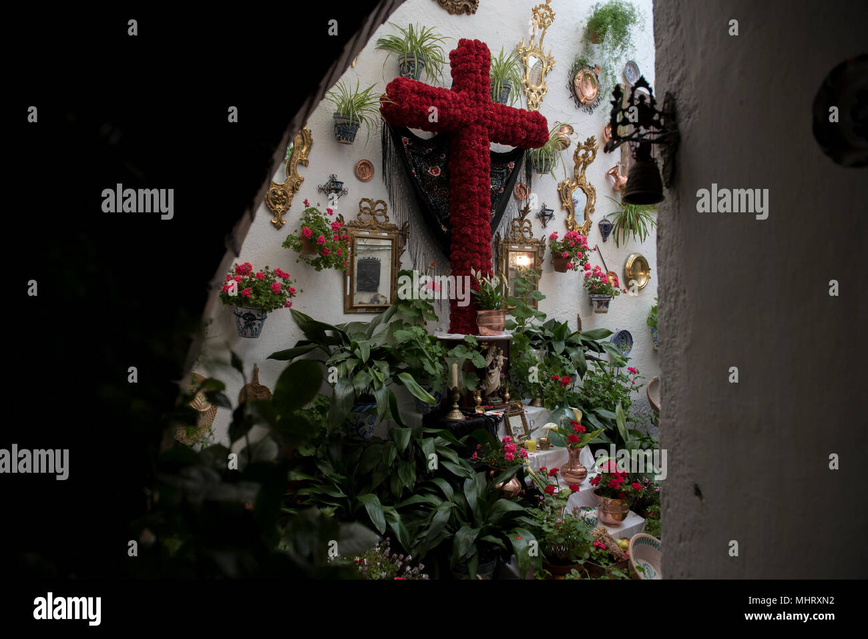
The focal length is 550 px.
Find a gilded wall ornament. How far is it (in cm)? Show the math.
Location: (292, 178)
Edge pixels: (272, 223), (308, 129)
Span in the image = √((308 - 272)² + (223 - 129)²) = 101 px
Actual span ≈ 52.5 cm
Distance = focal length · actual span / span in the image = 550 · 52.5 / 101 = 285.9 cm
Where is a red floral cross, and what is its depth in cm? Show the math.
Location: (466, 153)
Edge pixels: (459, 41), (474, 332)
Span in the image = √((474 - 459)² + (332 - 41)²) = 291 px
Actual span ≈ 162.1 cm
Distance = focal length · actual span / span in the image = 550 · 162.1 / 291 = 306.4 cm
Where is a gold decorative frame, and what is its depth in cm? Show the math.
Location: (373, 230)
Edge pixels: (365, 312), (378, 199)
Span in the image = √((378 - 365)² + (312 - 199)²) = 114 px
Actual span ≈ 63.2 cm
Distance = focal length · actual span / span in the image = 550 · 63.2 / 114 = 304.9 cm
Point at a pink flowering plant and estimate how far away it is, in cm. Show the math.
Location: (258, 288)
Edge pixels: (220, 286), (300, 292)
Span in the image = √((300 - 220)² + (292 - 286)²) = 80 px
Actual span ≈ 37.9 cm
Distance = focal length · actual span / span in the image = 550 · 37.9 / 80 = 260.6 cm
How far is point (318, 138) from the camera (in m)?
2.971
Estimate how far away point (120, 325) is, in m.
0.946
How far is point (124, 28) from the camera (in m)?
0.967
